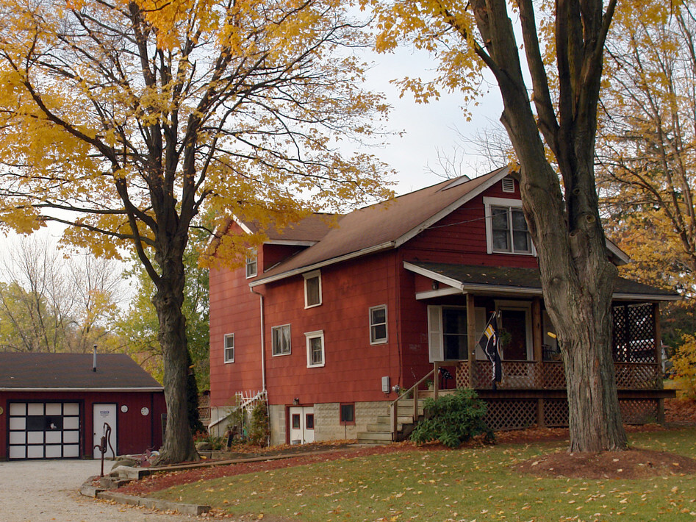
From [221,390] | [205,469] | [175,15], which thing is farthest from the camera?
[221,390]

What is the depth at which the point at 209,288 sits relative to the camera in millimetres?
33059

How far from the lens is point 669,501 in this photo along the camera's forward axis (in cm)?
1066

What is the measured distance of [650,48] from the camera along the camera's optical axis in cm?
2628

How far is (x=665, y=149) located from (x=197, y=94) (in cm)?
1535

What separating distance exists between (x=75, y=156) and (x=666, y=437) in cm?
1366

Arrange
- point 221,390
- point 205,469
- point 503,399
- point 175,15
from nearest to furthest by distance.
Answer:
point 175,15
point 205,469
point 503,399
point 221,390

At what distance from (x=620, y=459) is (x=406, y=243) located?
11.1 m

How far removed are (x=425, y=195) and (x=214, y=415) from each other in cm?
1086

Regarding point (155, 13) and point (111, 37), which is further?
point (111, 37)

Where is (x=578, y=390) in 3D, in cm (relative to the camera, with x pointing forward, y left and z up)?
(1393, -343, -198)

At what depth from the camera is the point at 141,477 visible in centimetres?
1779

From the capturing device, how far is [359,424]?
78.7 feet

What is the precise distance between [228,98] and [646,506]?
12.2 m

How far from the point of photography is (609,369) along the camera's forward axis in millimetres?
13964

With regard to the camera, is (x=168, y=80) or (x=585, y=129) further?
(x=168, y=80)

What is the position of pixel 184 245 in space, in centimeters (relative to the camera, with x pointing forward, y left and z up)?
(1987, 371, 34)

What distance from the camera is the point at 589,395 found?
13801 mm

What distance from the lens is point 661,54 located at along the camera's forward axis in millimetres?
27623

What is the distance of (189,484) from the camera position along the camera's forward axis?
16.3 metres

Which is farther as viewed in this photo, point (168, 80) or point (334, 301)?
point (334, 301)

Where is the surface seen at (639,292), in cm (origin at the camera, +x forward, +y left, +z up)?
(2453, -756, -86)

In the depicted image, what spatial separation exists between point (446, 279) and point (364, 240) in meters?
4.37
